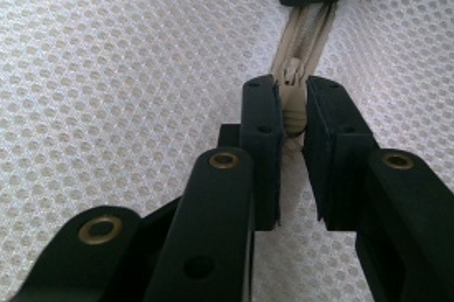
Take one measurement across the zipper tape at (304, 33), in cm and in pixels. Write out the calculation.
Physical span: about 1.4 cm
Edge pixels: (275, 60), (314, 70)
Span in the image = sqrt((314 - 275)^2 + (70 - 60)^2) = 40 px
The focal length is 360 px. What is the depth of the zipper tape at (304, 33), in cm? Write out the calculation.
Distance = focal length * physical span / span in the image = 360 * 1.4 / 40 = 12.6 cm
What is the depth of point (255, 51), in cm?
12.3
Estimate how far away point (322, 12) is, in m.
0.128
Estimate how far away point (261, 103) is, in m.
0.081
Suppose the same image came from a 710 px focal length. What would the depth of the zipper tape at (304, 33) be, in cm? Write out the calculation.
Distance = focal length * physical span / span in the image = 710 * 1.4 / 40 = 24.8 cm
